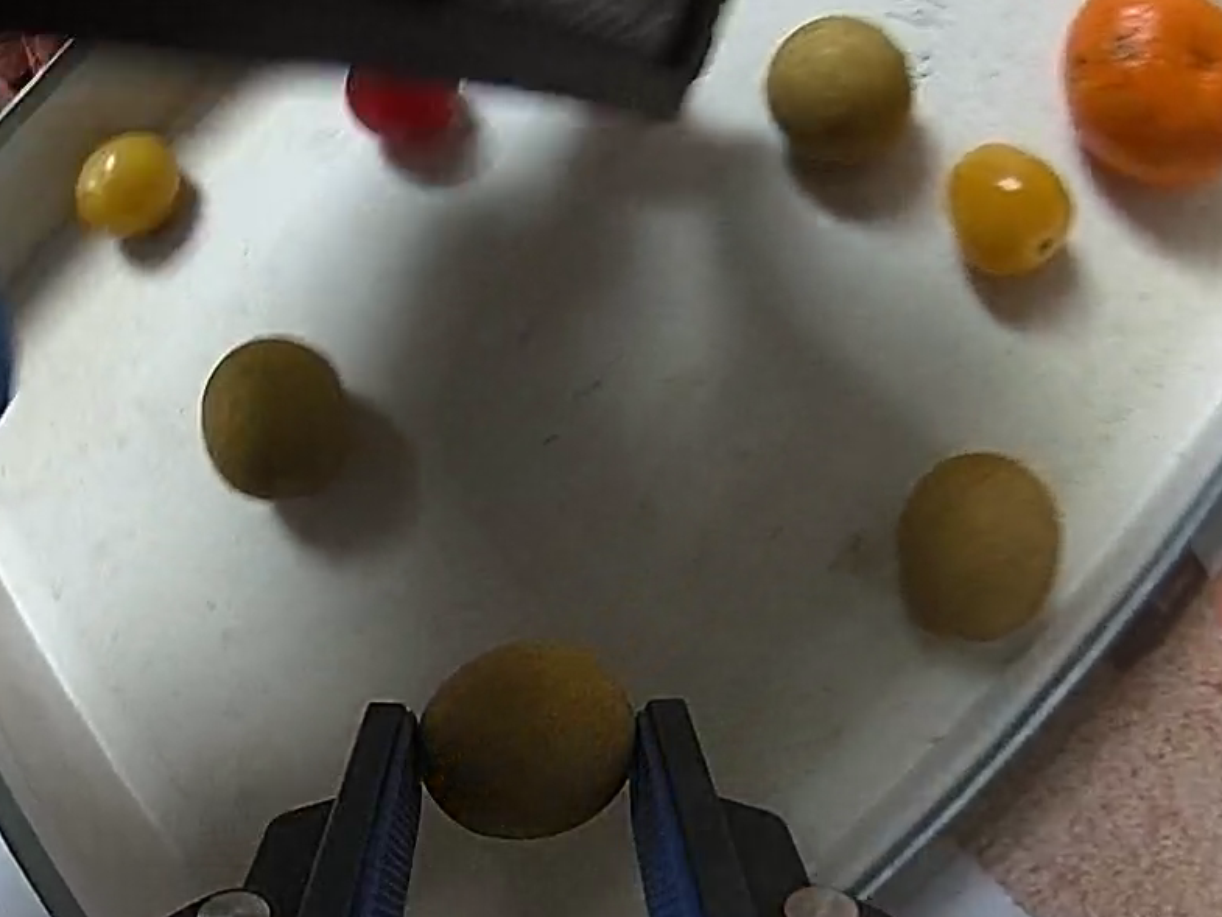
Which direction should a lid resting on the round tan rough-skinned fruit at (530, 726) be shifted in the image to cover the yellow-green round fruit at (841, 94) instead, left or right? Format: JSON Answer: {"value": "right"}
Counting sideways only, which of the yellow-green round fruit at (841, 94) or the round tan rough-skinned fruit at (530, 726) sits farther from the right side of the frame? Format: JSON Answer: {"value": "the round tan rough-skinned fruit"}
